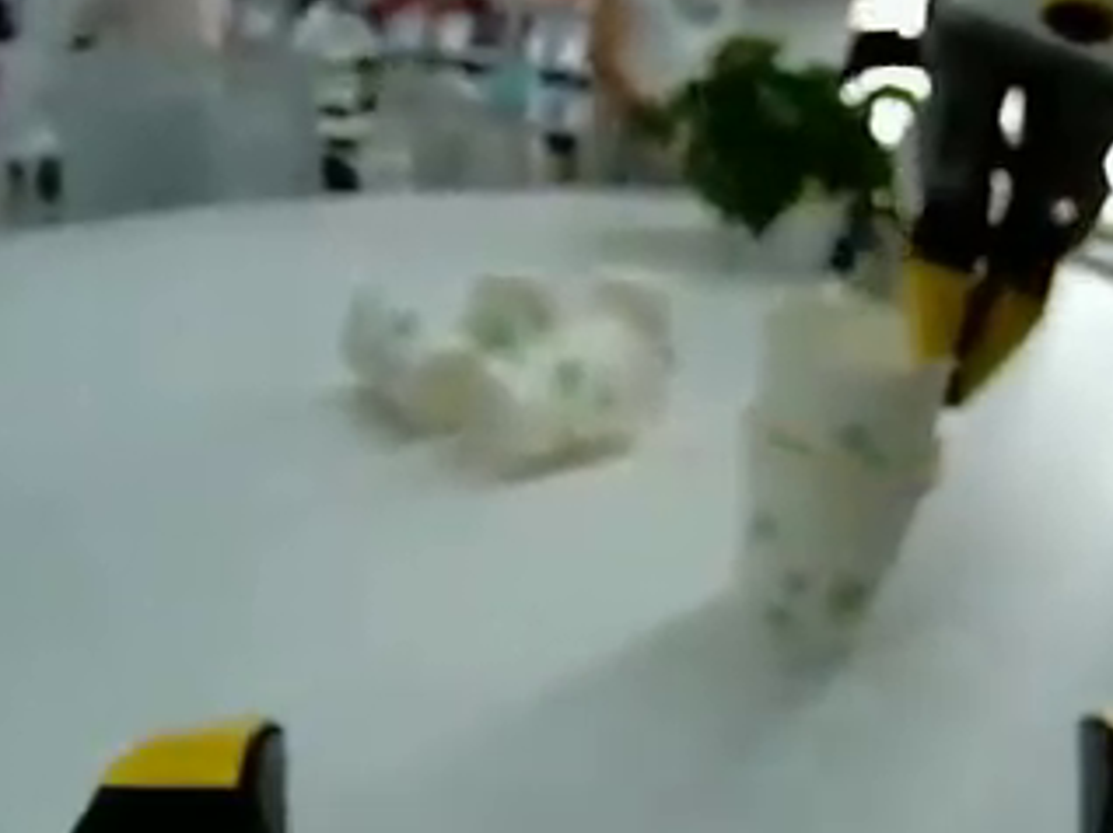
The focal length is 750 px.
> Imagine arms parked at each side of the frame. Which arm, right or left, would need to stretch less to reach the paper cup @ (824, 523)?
Right.
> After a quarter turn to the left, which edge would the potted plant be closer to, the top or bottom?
Top.
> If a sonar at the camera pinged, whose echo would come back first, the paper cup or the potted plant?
The paper cup.
